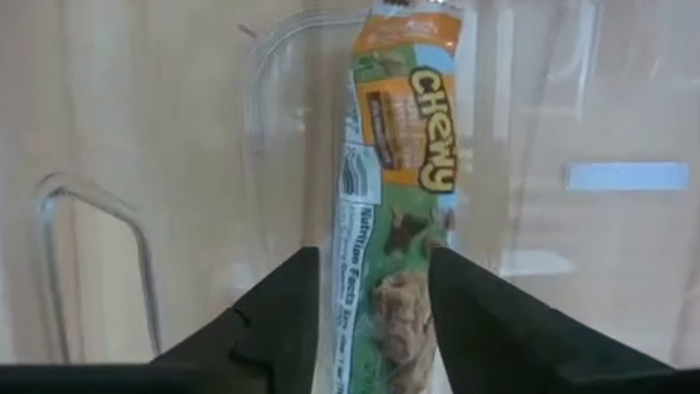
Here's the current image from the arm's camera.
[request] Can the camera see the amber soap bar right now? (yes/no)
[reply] no
